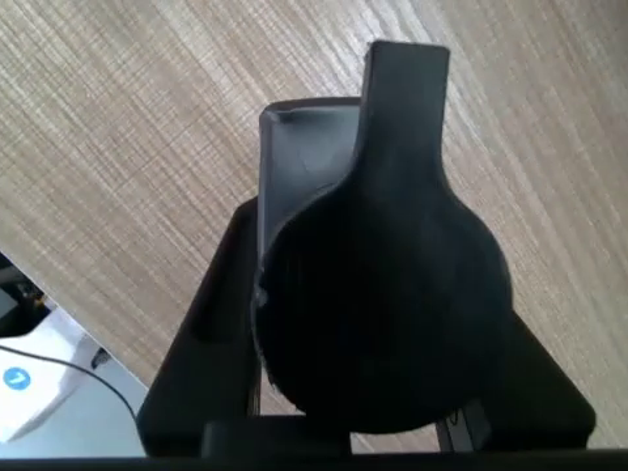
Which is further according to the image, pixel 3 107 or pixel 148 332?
pixel 148 332

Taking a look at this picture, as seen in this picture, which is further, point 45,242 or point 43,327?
point 43,327

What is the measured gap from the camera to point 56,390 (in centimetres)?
78.2

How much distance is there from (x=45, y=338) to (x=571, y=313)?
830 mm

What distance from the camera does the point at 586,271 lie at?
21.3cm

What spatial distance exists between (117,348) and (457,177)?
17.8 cm

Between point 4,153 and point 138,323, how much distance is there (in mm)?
93

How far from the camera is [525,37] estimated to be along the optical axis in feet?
0.589

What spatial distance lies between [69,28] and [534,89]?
19.3 cm

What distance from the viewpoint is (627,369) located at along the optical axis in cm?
23.2

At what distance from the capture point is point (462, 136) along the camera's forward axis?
188mm

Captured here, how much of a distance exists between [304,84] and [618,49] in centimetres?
13.5

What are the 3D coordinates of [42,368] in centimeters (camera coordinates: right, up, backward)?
(-50.5, -24.7, -76.4)

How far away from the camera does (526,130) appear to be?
0.191 meters

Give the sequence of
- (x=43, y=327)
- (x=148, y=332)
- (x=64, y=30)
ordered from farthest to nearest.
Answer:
(x=43, y=327)
(x=148, y=332)
(x=64, y=30)

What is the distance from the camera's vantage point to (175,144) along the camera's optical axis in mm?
178

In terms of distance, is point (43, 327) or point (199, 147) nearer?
point (199, 147)

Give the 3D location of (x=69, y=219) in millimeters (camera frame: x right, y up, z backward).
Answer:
(-107, 7, -182)

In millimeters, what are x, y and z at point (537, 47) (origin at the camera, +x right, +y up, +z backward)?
(93, 79, -181)

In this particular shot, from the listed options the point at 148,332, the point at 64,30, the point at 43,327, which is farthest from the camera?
the point at 43,327

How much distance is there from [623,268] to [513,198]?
0.234ft

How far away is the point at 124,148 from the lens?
0.577ft

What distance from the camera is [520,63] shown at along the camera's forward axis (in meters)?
0.182
